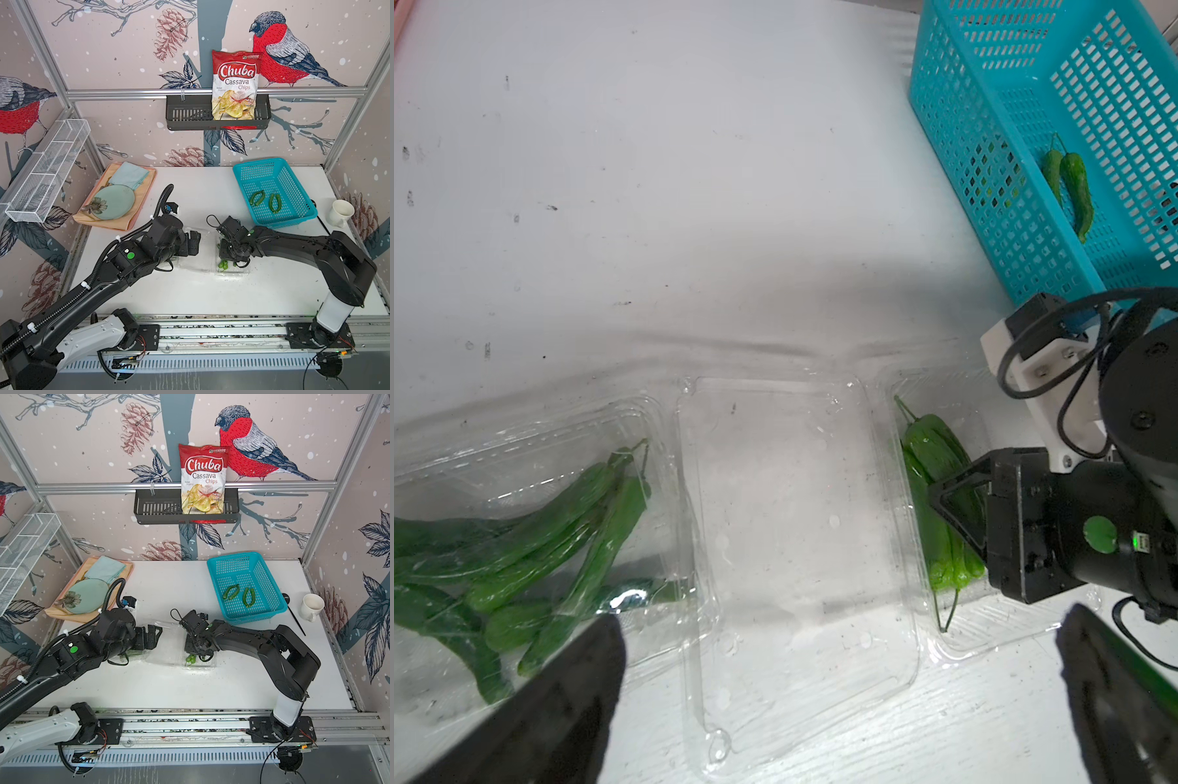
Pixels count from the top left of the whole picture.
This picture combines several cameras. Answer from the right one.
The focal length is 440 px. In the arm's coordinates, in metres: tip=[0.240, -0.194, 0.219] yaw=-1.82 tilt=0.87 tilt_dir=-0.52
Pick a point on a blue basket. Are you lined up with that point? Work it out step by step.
Blue basket: pixel (976, 203)
Spot straight below the gripper: (735, 586)
Error right in the picture ≈ 0.191 m
Error up in the picture ≈ 0.303 m
Picture right, in the arm's axes = (cos(yaw), sin(yaw)) = (cos(-1.82), sin(-1.82)) = (-0.247, -0.969)
Picture up, in the arm's axes = (-sin(yaw), cos(yaw)) = (0.969, -0.247)
Move = error right · picture right + error up · picture up = 0.191 · (-0.247, -0.969) + 0.303 · (0.969, -0.247) = (0.246, -0.260) m
Goal = tip + move = (0.240, -0.194) + (0.246, -0.260) = (0.486, -0.454) m
Distance to move = √(0.246² + (-0.260)²) = 0.358 m
Lined up (within 0.02 m)? 0.358 ≥ 0.02, so no
